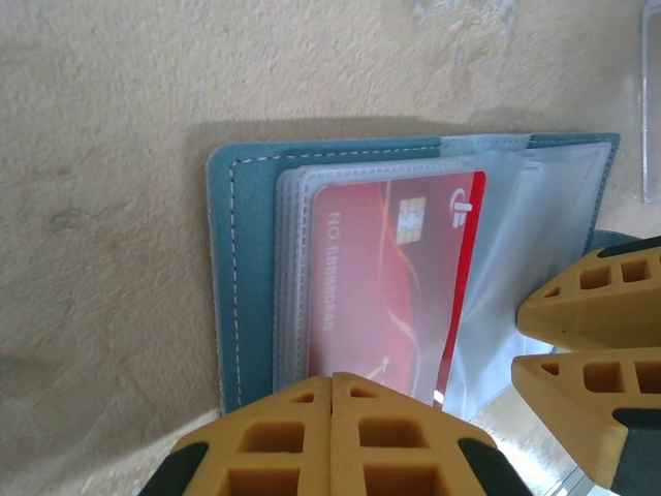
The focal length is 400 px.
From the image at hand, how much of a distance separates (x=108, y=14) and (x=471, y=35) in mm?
85

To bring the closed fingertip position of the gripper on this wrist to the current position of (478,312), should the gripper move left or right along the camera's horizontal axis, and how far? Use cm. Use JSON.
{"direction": "right", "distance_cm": 5.2}

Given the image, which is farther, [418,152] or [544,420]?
[544,420]

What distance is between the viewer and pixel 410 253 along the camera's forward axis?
0.322ft

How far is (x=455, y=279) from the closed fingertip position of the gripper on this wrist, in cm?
4.8

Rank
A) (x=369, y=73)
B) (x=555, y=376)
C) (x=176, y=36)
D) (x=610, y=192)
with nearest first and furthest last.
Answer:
1. (x=176, y=36)
2. (x=369, y=73)
3. (x=555, y=376)
4. (x=610, y=192)

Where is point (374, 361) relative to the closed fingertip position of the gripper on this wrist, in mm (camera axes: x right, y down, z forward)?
(12, -4, 10)

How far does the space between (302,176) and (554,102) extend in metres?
0.106

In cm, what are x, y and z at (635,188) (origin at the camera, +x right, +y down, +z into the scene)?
(15.3, -2.8, 19.7)

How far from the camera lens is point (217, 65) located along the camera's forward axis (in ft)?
0.234

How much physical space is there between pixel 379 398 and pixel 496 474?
2.7cm

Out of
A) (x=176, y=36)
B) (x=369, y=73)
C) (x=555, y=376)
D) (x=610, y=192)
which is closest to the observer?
(x=176, y=36)

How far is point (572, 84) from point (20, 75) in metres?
0.155

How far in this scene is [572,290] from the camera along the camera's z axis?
145 millimetres

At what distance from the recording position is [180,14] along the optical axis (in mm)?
66

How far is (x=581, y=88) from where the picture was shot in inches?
5.55

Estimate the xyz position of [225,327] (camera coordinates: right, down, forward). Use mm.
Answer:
(-21, 17, 84)

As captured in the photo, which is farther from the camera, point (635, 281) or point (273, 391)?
point (635, 281)

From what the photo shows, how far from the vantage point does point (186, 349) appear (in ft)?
0.281

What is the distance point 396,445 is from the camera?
7.4 centimetres

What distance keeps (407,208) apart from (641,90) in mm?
148

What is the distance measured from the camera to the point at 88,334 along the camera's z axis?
7.3cm

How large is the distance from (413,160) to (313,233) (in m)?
0.031

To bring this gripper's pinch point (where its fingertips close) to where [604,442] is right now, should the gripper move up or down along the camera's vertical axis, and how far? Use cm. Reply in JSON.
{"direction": "down", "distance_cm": 2.0}

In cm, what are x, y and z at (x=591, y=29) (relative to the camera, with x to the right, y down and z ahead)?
(8.8, -7.2, 13.3)

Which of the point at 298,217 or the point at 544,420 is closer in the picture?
the point at 298,217

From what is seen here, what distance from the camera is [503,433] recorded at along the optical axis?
0.658ft
